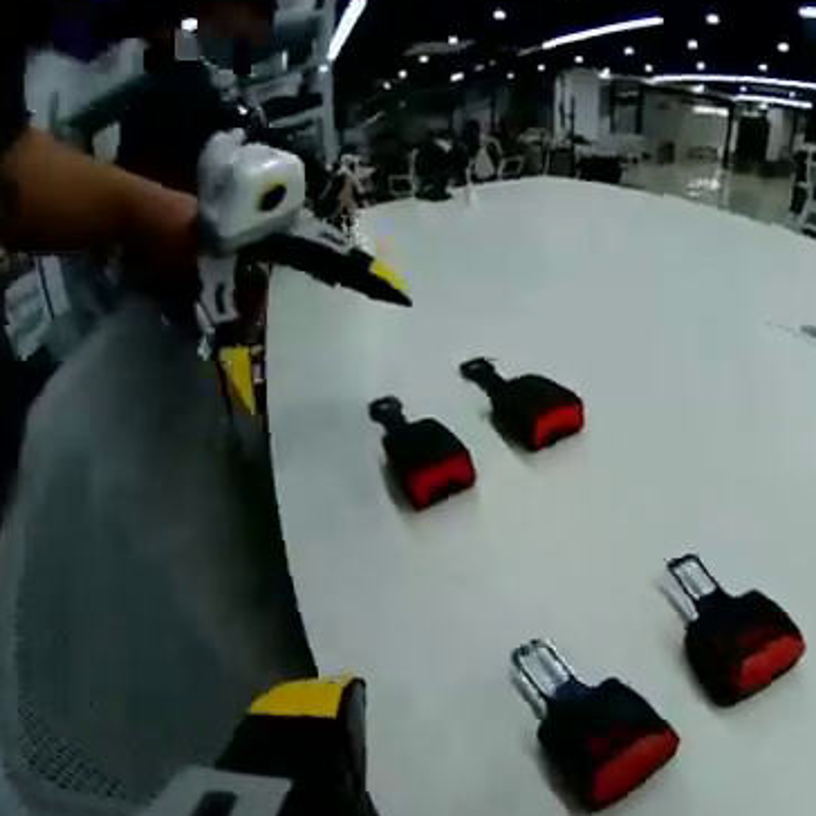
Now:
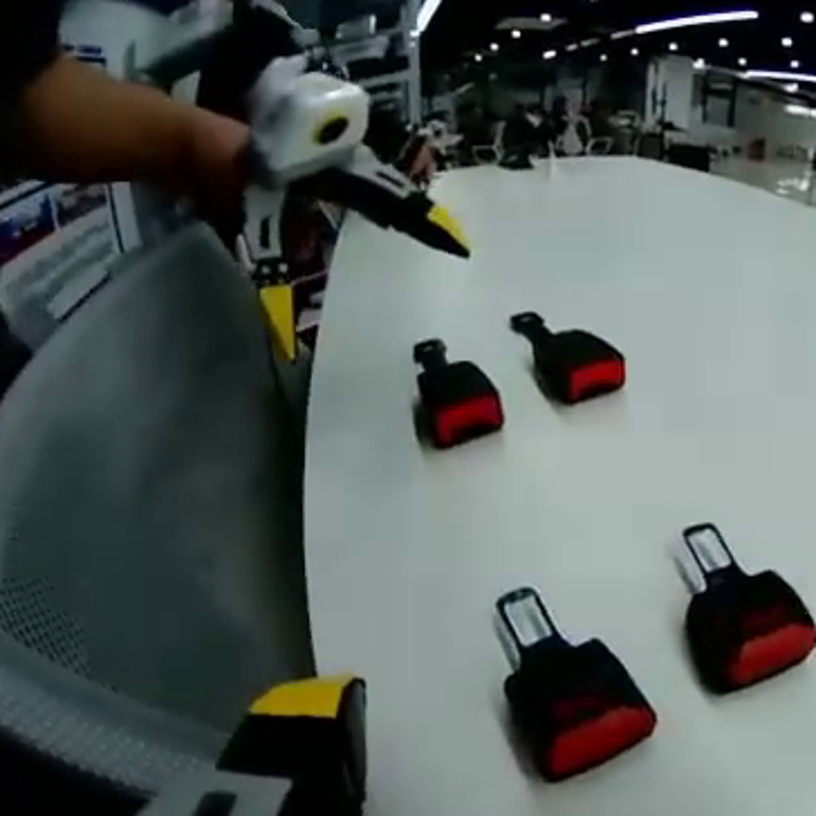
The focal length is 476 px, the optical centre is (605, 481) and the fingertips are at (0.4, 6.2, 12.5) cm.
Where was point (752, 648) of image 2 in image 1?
[751, 663]
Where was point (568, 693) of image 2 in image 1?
[598, 730]
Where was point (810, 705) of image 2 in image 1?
[808, 705]
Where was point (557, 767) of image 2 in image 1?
[598, 798]
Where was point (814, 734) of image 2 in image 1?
out of view
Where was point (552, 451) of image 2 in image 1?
[525, 499]
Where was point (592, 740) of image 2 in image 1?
[626, 769]
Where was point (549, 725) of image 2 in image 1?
[586, 762]
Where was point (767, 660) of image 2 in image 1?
[766, 671]
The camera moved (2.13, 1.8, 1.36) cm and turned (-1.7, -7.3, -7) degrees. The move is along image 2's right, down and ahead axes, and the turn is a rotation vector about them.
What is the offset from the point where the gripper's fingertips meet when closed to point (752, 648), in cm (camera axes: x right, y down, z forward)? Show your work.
Same point in image 1: (751, 663)
Lens distortion: noticeable, but triangulation still works here
Without the rotation = (751, 663) rotated by (1.7, 7.3, 7) degrees = (794, 676)
Parallax in x = 794 − 752 = 42 px
Pixels from centre = 794 − 605 = 189 px
Depth = (focal length × move right − pixels from centre × move ahead) / parallax = (476 × 2.13 − 189 × 1.36) / 42 = (1013.88 − 257.04) / 42 = 756.84 / 42 = 18.0 cm
Right of the camera ≈ 6.0 cm
Down from the camera ≈ 6.8 cm
From the fingertips = (right, down, depth) − fingertips = (6.0, 6.8, 18.0) − (0.4, 6.2, 12.5) = (5.6, 0.6, 5.5) cm
Between the fingers? no
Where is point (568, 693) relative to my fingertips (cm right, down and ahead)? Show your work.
Same point in image 1: (598, 730)
Lens distortion: noticeable, but triangulation still works here
Without the rotation = (598, 730) rotated by (1.7, 7.3, 7) degrees = (629, 714)
Parallax in x = 629 − 568 = 61 px
Pixels from centre = 629 − 605 = 24 px
Depth = (focal length × move right − pixels from centre × move ahead) / parallax = (476 × 2.13 − 24 × 1.36) / 61 = (1013.88 − 32.64) / 61 = 981.24 / 61 = 16.1 cm
Right of the camera ≈ -1.4 cm
Down from the camera ≈ 7.7 cm
From the fingertips = (right, down, depth) − fingertips = (-1.4, 7.7, 16.1) − (0.4, 6.2, 12.5) = (-1.8, 1.5, 3.6) cm
Between the fingers? no
